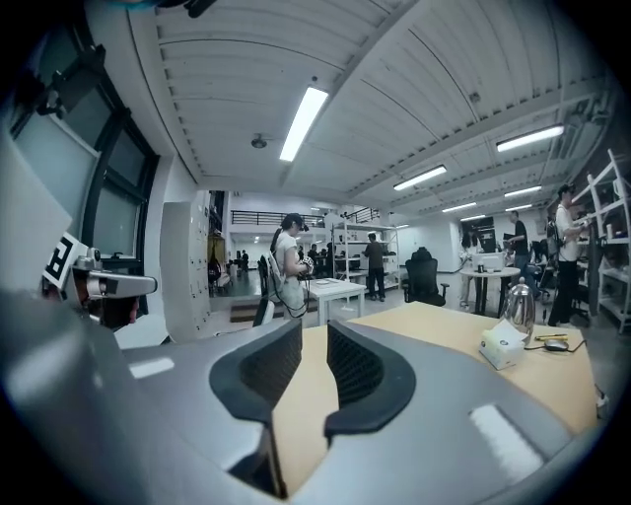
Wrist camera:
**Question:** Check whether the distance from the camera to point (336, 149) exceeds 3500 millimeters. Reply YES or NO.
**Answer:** NO

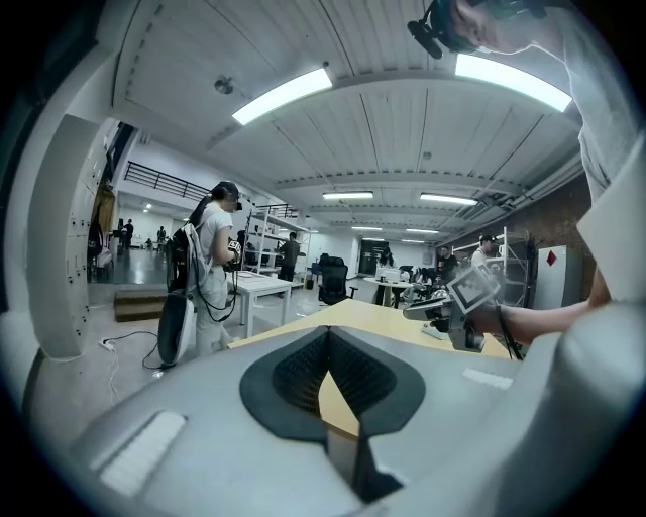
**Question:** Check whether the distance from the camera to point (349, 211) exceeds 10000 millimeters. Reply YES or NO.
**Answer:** NO

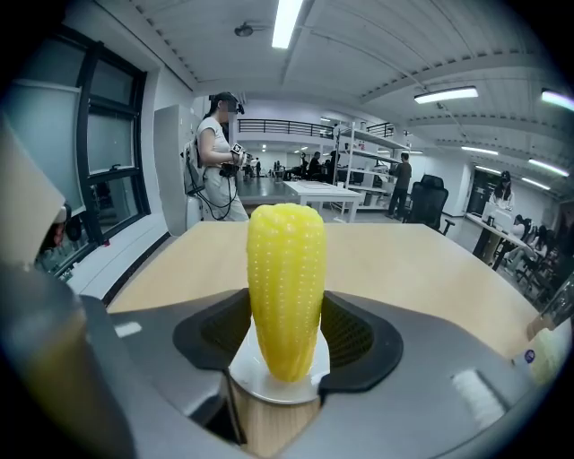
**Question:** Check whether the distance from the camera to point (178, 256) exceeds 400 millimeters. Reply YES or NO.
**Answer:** NO

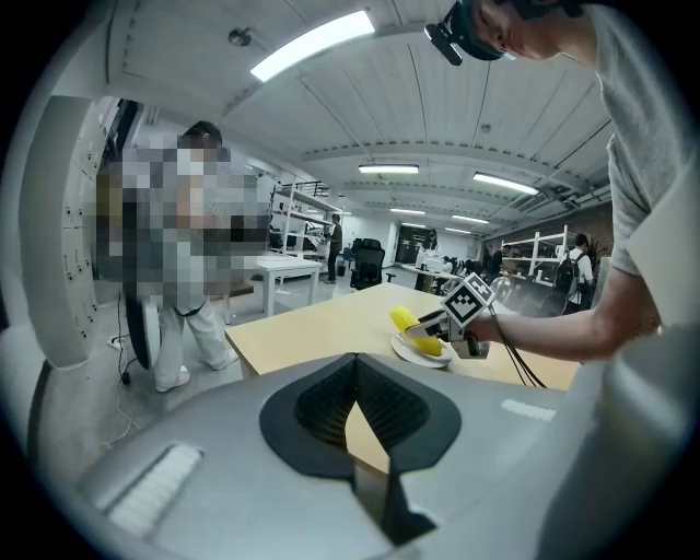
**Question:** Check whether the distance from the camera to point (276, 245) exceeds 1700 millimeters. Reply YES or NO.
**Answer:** YES

